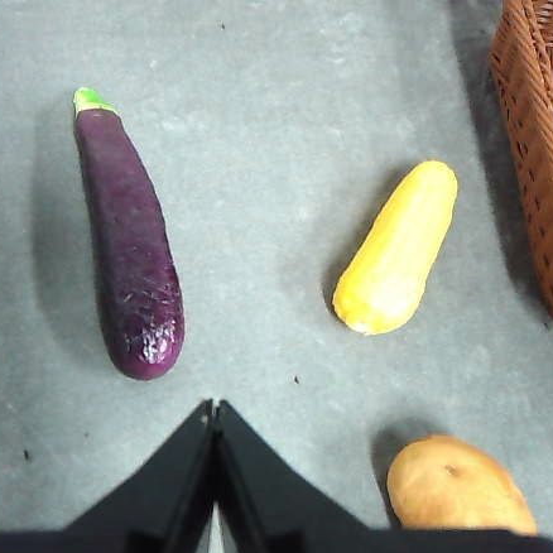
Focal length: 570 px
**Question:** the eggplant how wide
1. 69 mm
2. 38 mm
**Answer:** 2

